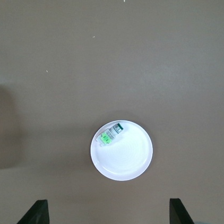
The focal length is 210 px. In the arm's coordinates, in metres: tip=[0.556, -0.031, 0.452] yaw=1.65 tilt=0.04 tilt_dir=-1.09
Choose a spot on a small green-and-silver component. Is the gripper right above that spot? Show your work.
Small green-and-silver component: at (110, 135)
Spot straight below the gripper: (123, 129)
Offset right in the image ~ -0.037 m
Offset up in the image ~ -0.018 m
Image right, in the arm's axes = (cos(yaw), sin(yaw)) = (cos(1.65), sin(1.65)) = (-0.079, 0.997)
Image up, in the arm's axes = (-sin(yaw), cos(yaw)) = (-0.997, -0.079)
Move = offset right * image right + offset up * image up = -0.037 * (-0.079, 0.997) + (-0.018) * (-0.997, -0.079) = (0.021, -0.035) m
New position = tip + move = (0.556, -0.031) + (0.021, -0.035) = (0.577, -0.066) m
Length of the move = sqrt(0.021**2 + (-0.035)**2) = 0.041 m
Lined up (within 0.02 m)? 0.041 >= 0.02, so no
